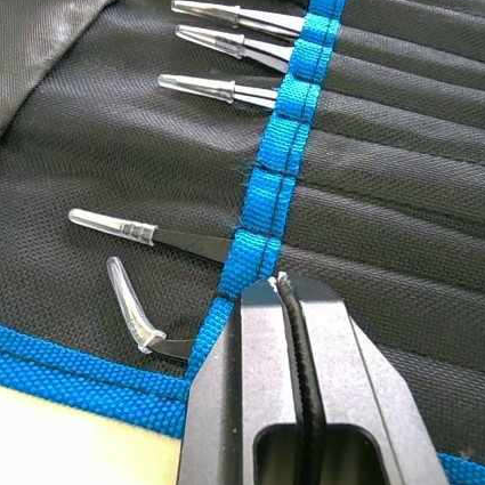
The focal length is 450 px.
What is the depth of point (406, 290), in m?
0.115
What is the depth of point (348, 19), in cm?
16.5
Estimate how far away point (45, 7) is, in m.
0.159
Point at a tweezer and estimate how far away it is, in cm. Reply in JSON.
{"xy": [272, 55], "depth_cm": 15.1}
